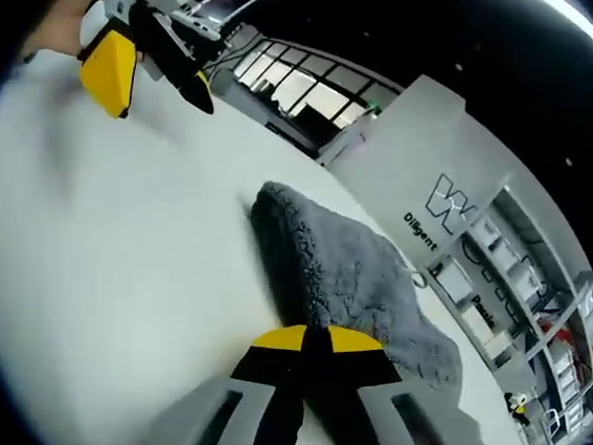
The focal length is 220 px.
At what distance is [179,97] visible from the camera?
313 mm

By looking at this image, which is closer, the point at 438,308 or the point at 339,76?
the point at 438,308

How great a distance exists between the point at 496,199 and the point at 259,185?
2533mm

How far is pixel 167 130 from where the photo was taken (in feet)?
0.656

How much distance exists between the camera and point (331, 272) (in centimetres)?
14.1

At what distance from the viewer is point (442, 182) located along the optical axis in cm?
215.3

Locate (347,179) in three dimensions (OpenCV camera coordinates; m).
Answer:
(0.636, -0.537, 2.677)

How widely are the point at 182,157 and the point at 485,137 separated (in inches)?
122.30

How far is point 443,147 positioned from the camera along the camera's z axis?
2.134m

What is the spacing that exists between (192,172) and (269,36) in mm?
6830

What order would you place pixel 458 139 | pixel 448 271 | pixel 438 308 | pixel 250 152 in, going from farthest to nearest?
1. pixel 458 139
2. pixel 448 271
3. pixel 438 308
4. pixel 250 152

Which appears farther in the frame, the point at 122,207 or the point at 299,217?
the point at 299,217

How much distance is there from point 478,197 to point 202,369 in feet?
9.307

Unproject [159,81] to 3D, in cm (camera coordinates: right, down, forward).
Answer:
(-27.1, -27.2, 30.2)

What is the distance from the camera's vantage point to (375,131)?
8.247 ft

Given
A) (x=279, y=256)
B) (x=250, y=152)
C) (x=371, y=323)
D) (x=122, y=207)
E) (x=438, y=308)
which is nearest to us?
(x=122, y=207)

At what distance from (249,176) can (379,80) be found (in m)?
4.046

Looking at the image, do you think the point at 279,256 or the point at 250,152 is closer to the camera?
the point at 279,256

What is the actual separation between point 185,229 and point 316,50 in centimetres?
542.7

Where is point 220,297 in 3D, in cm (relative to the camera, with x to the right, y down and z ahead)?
(-4.1, 4.0, 10.9)

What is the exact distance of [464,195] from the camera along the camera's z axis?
2006 millimetres

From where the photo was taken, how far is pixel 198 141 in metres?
0.236

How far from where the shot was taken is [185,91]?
0.574 feet
